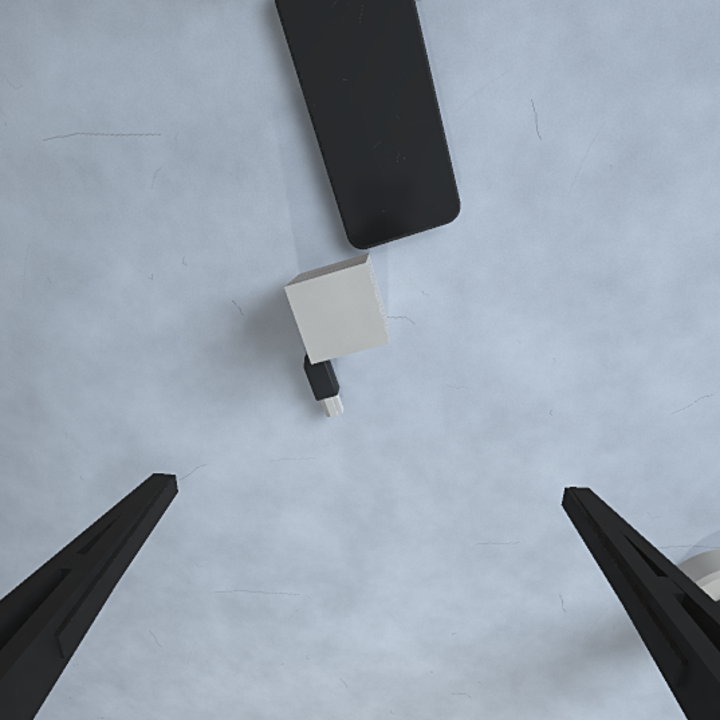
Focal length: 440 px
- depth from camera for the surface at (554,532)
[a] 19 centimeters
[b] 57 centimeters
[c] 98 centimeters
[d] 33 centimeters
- [d]
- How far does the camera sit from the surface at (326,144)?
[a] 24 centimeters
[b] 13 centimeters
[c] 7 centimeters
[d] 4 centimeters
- [a]
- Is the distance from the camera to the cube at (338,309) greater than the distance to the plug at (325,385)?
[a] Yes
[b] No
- [b]
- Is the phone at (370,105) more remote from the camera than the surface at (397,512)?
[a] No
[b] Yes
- [a]
